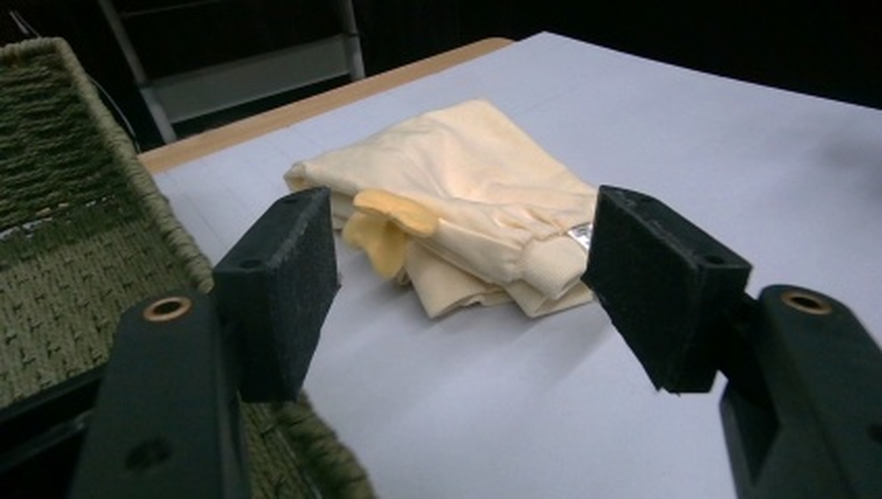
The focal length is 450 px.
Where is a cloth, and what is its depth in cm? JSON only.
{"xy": [458, 202], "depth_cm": 24.3}
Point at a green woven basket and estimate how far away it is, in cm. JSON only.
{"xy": [98, 250], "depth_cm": 30.6}
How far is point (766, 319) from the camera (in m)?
0.069
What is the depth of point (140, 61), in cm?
139.8
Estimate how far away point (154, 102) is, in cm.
146.1
